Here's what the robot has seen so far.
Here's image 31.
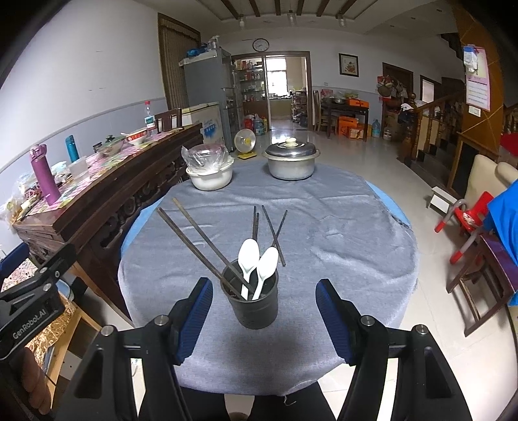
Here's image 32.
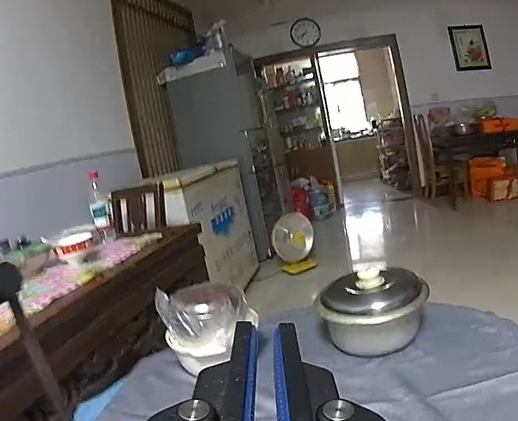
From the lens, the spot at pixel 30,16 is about 6 ft away.
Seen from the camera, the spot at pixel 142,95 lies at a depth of 10 ft.
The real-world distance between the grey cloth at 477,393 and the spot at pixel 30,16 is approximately 8 ft.
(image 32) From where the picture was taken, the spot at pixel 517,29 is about 13 ft away.
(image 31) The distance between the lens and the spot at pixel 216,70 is 7 ft.
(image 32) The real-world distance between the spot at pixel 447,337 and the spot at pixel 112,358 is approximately 2 ft.
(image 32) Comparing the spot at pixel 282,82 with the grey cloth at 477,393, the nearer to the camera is the grey cloth at 477,393.
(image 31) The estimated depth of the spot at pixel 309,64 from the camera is 11 ft.
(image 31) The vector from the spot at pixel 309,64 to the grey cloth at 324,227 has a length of 16 ft.
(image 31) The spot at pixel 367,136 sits 13 ft from the camera.
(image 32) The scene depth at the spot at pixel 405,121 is 15 ft.
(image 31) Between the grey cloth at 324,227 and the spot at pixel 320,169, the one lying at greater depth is the spot at pixel 320,169.
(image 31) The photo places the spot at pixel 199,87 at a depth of 8 ft.
